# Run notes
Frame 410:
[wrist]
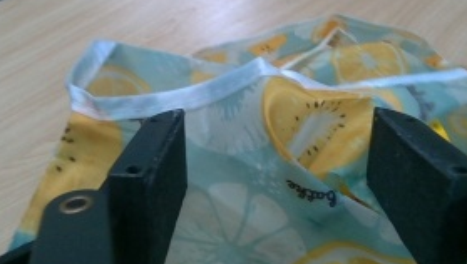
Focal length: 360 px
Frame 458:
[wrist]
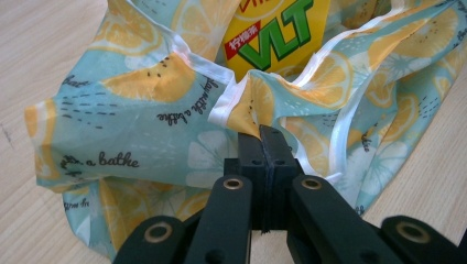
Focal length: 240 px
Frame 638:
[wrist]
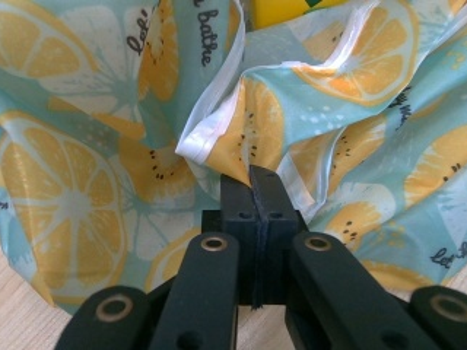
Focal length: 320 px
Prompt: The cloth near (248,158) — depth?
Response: 10.5 cm.

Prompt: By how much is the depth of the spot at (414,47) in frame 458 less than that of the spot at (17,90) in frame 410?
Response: 17.5 cm.

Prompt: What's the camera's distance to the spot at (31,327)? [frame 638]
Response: 12.8 cm.

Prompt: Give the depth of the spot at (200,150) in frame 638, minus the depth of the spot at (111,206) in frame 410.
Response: 2.4 cm.

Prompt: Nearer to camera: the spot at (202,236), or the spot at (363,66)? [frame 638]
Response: The spot at (202,236).

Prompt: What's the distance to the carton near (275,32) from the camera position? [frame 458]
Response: 14.7 cm.

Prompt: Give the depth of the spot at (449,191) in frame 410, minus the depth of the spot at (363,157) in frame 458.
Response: -8.4 cm.

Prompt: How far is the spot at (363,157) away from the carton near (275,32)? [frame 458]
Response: 9.8 cm.

